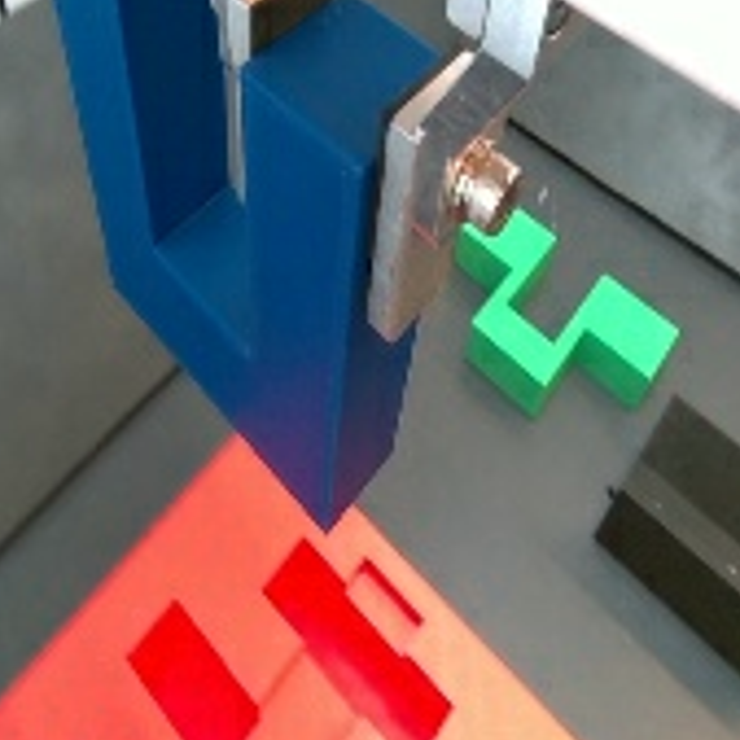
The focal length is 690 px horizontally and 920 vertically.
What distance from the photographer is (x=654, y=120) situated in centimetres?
59.9

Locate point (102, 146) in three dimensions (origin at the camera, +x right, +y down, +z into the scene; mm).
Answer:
(-77, -48, 189)

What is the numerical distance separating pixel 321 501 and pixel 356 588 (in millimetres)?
202

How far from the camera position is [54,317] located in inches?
16.83

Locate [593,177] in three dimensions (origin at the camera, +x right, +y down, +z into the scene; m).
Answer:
(0.193, -0.126, 0.622)

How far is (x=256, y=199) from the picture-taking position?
0.474 ft

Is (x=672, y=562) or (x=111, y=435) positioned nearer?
(x=672, y=562)

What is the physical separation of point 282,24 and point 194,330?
0.276ft

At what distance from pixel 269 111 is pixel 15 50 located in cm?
36.6

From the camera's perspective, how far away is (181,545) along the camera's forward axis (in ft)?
1.22

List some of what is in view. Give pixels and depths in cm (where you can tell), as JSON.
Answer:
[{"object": "fixture", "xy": [733, 540], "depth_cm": 46.0}, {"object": "red board", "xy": [229, 680]}, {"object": "green block", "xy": [518, 343], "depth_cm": 49.2}]

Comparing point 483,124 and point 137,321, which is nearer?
point 483,124

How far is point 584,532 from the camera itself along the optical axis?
0.46 m

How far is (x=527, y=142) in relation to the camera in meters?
0.64

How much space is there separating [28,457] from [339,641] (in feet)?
0.71

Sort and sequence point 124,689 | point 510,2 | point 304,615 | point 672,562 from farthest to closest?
point 672,562
point 304,615
point 124,689
point 510,2

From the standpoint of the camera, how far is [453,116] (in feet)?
0.38

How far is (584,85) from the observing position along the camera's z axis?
0.62 meters
